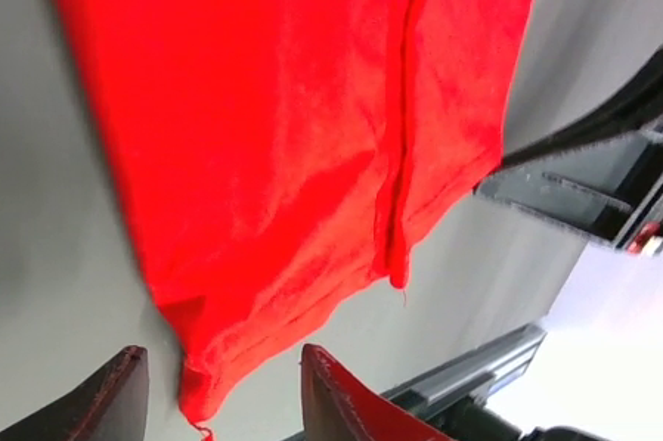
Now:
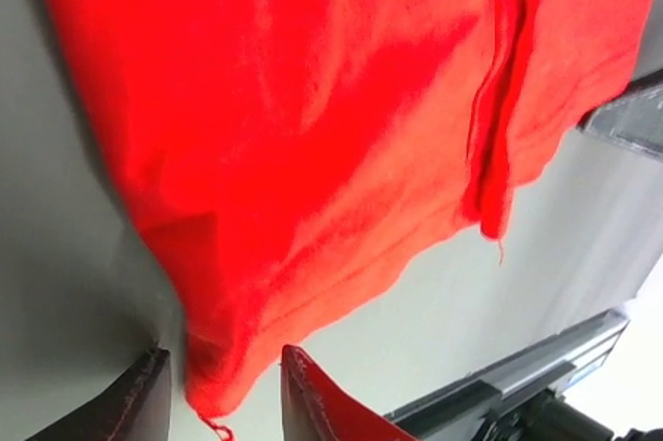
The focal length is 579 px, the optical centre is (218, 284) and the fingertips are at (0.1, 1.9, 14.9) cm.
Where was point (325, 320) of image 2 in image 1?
[276, 351]
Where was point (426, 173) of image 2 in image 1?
[344, 247]
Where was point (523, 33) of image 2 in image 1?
[406, 157]
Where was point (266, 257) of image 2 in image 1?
[236, 317]
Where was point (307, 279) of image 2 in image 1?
[262, 325]
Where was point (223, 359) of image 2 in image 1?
[207, 381]
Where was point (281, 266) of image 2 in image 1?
[245, 320]
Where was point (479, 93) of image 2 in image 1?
[379, 195]
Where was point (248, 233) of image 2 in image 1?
[225, 303]
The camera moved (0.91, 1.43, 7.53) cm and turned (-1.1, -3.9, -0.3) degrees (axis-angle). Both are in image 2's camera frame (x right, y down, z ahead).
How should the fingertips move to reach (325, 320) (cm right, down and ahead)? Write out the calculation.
Match in image 1: (276, 351)
Lens distortion: small
Corrected for the turn = (276, 351) rotated by (1.1, 3.9, 0.3) degrees = (316, 341)
Shift in y = 341 − 320 = 21 px
Pixels from centre = 341 − 284 = 57 px
Depth = (focal length × move down − pixels from centre × move ahead) / shift = (579 × 1.43 − 57 × 7.53) / 21 = (827.97 − 429.21) / 21 = 398.76 / 21 = 19.0 cm
Right of the camera = (x − centre x) × depth / focal length = (325 − 218) × 19.0 / 579 = 3.5 cm
Down from the camera = (y − centre y) × depth / focal length = (320 − 284) × 19.0 / 579 = 1.2 cm
Offset = (right, down, depth) − fingertips = (3.5, 1.2, 19.0) − (0.1, 1.9, 14.9) = (3.4, -0.7, 4.1) cm
Between the fingers? no
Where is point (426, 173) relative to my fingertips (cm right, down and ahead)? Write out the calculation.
Match in image 1: (344, 247)
Lens distortion: small
Corrected for the turn = (344, 247) rotated by (1.1, 3.9, 0.3) degrees = (386, 236)
Shift in y = 236 − 173 = 63 px
Pixels from centre = 236 − 284 = -48 px
Depth = (focal length × move down − pixels from centre × move ahead) / shift = (579 × 1.43 − (-48) × 7.53) / 63 = (827.97 − (-361.44)) / 63 = 1189.41 / 63 = 18.9 cm
Right of the camera = (x − centre x) × depth / focal length = (426 − 218) × 18.9 / 579 = 6.8 cm
Down from the camera = (y − centre y) × depth / focal length = (173 − 284) × 18.9 / 579 = -3.6 cm
Offset = (right, down, depth) − fingertips = (6.8, -3.6, 18.9) − (0.1, 1.9, 14.9) = (6.7, -5.5, 4.0) cm
Between the fingers? no
